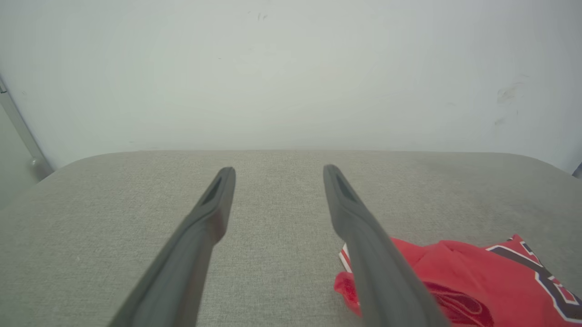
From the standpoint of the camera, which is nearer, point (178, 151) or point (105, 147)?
point (178, 151)

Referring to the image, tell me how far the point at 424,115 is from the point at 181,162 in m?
0.664

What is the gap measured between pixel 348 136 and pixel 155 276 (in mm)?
656

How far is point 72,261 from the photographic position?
23.2cm

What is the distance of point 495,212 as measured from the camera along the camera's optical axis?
0.320m

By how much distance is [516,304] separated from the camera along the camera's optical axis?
171 millimetres

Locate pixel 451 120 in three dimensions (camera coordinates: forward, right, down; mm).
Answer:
(668, 497, -108)

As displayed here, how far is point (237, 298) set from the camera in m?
0.210

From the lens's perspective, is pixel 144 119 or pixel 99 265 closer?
pixel 99 265

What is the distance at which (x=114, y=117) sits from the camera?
596 mm

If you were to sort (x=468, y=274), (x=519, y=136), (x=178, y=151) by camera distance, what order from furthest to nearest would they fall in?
(x=519, y=136) → (x=178, y=151) → (x=468, y=274)

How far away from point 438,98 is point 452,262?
0.580 meters

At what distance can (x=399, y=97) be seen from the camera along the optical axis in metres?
0.621

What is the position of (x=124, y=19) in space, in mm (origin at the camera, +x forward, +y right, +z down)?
(485, -374, -311)

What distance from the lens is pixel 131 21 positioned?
0.488 meters

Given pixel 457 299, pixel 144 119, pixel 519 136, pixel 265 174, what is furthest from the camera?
pixel 519 136

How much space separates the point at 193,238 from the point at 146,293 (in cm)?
1.7

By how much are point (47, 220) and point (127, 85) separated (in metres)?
0.394

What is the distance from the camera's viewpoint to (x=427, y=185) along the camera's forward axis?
37.3cm

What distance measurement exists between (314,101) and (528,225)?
48.4cm

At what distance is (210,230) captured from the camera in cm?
7.3

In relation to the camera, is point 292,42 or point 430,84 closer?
point 292,42

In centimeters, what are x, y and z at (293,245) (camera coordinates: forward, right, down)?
(26.2, 0.5, 10.6)
